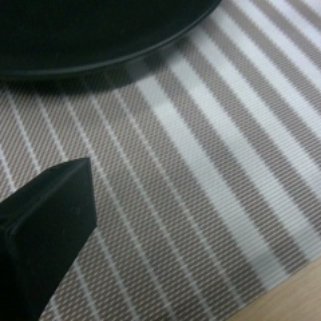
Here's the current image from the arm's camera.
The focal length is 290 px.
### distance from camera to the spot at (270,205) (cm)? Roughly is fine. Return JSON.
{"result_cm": 13}

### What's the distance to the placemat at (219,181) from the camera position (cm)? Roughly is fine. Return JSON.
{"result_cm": 14}

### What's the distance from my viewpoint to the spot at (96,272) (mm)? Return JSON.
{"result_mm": 125}

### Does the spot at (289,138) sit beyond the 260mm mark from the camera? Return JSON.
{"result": false}

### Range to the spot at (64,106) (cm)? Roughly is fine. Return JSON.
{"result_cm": 16}

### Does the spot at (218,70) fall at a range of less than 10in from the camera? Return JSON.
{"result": true}

